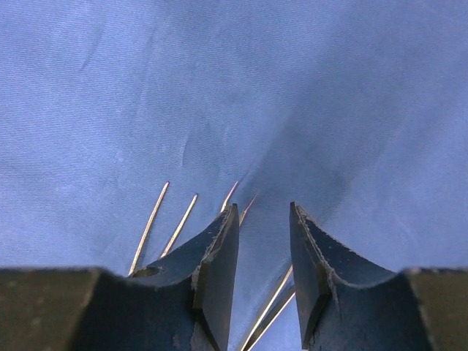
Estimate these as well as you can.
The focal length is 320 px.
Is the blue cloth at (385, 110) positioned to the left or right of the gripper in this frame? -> right
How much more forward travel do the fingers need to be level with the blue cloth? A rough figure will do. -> approx. 4 centimetres
